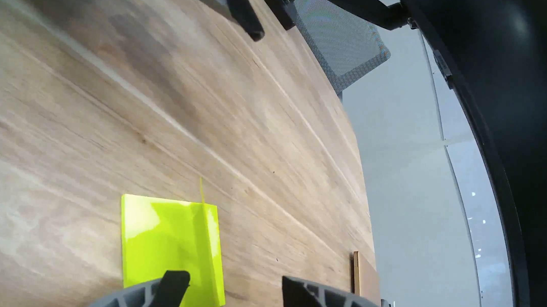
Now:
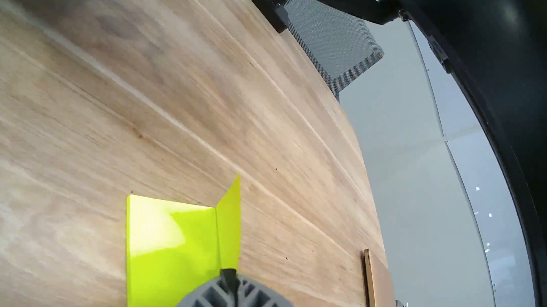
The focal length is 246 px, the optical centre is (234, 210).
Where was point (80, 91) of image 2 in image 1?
[87, 95]
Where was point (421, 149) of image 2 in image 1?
[420, 151]
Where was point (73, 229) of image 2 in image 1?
[78, 232]
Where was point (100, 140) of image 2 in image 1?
[105, 145]
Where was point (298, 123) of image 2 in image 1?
[298, 125]
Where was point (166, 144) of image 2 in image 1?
[168, 149]
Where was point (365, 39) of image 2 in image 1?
[373, 39]
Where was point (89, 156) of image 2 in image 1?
[94, 161]
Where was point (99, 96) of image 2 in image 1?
[105, 100]
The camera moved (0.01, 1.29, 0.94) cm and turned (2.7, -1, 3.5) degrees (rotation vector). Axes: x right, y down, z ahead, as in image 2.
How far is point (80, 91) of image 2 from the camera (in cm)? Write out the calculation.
Match in image 1: (87, 95)
Lens distortion: too large to triangulate
Depth by eye ≈ 13.3 cm
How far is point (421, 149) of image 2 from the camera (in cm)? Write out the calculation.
Match in image 1: (420, 151)
Lens distortion: too large to triangulate
Depth by eye ≈ 213.8 cm
